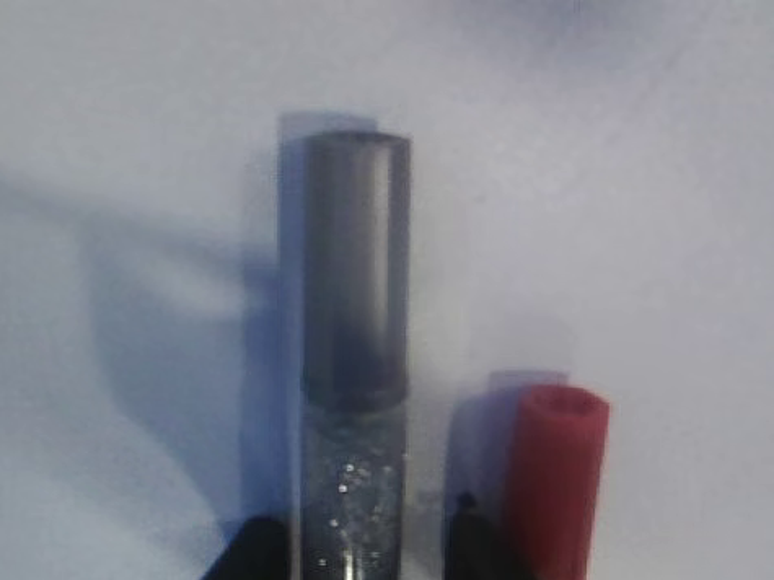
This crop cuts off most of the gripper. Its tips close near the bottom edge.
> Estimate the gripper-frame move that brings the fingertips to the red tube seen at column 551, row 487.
To get to the red tube seen at column 551, row 487: 2.5 cm to the right, 1.8 cm up and 0.5 cm back.
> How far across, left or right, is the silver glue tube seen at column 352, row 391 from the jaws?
About 0.2 cm to the left.
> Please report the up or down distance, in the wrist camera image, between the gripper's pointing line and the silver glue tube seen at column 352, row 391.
Nudge it 3.5 cm up.
